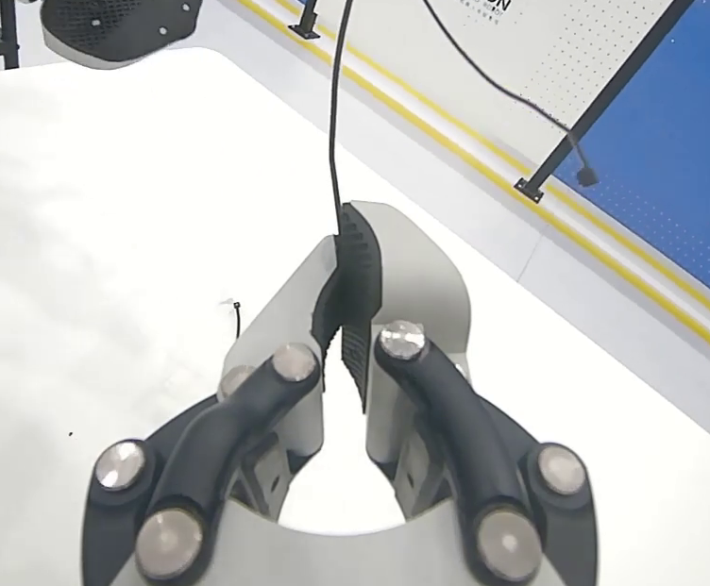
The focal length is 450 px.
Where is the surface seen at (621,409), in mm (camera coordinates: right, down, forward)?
(268, 118, 491)

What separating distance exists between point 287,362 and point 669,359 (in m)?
2.132

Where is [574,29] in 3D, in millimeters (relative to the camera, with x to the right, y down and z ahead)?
(618, -726, 1178)

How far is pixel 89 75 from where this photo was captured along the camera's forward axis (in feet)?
1.506

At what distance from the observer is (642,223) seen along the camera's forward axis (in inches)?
54.42

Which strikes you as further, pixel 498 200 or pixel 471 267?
pixel 498 200

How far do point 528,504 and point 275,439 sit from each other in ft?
0.127

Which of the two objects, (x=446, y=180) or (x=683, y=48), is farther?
(x=446, y=180)

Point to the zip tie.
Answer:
(336, 92)

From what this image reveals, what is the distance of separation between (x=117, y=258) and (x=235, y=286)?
0.091 metres

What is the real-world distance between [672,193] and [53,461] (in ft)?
5.054

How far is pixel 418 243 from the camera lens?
10.5 cm

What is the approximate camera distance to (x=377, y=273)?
102 millimetres

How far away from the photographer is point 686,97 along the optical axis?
1.148 m

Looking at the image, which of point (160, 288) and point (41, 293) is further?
point (160, 288)

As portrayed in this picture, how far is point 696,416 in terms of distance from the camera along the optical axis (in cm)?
168.4

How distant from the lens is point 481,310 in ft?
1.622

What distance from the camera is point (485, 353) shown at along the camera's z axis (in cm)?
46.1
